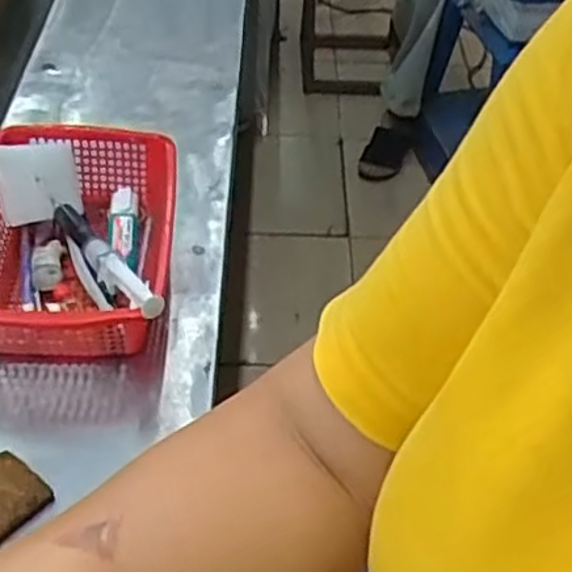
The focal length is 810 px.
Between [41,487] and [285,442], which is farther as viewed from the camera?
[41,487]

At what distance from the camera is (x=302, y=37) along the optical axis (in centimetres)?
238.5

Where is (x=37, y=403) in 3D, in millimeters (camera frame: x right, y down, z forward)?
(-175, 83, 568)

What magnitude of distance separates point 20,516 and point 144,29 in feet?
2.079

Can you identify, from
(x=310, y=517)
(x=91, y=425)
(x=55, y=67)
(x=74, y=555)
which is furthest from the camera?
(x=55, y=67)

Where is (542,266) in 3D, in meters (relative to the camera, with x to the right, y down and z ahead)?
(0.070, -0.005, 0.220)

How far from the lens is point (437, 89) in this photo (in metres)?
2.133

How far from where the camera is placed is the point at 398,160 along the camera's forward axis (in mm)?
2116

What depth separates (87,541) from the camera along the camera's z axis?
252 millimetres

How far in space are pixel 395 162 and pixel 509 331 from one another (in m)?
1.927

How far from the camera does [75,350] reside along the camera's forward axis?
0.600m

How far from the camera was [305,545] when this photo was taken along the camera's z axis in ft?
0.945

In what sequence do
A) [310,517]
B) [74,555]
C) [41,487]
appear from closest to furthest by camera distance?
1. [74,555]
2. [310,517]
3. [41,487]

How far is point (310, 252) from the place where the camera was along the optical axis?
72.04 inches

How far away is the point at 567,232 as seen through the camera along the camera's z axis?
21.6cm

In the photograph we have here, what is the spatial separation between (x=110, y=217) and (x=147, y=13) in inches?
16.21

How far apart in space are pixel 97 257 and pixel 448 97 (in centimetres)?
179.2

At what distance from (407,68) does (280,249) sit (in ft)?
1.763

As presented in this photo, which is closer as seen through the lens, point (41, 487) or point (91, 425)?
point (41, 487)

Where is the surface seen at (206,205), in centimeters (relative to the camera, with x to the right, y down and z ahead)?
(-7.2, -7.3, 74.4)

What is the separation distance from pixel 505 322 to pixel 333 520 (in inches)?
4.45

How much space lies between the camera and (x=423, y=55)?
6.233 feet

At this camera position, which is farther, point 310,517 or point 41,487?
point 41,487
